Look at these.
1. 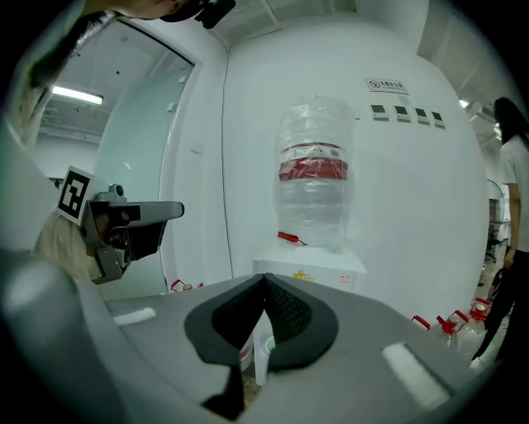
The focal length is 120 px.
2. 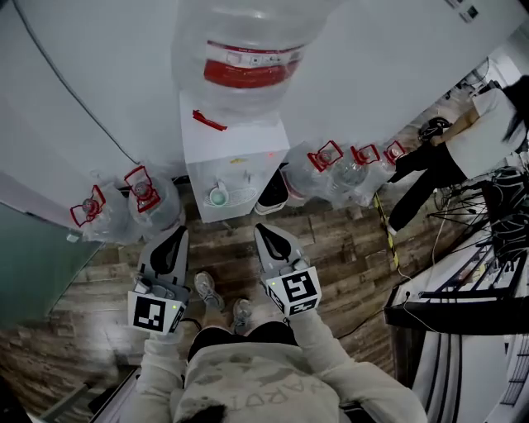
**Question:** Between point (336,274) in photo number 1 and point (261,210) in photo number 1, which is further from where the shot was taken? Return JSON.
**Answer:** {"estimate": "point (261,210) in photo number 1"}

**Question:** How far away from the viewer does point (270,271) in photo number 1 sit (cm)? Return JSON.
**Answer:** {"estimate_cm": 32.8}

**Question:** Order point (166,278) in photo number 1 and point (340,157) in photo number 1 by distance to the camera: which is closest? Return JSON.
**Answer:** {"estimate": "point (340,157) in photo number 1"}

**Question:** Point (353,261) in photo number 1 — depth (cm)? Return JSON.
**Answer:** {"estimate_cm": 28.2}

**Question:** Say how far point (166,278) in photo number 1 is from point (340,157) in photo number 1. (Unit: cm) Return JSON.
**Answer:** {"estimate_cm": 112.8}

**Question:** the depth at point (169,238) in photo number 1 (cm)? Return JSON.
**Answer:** {"estimate_cm": 70.1}

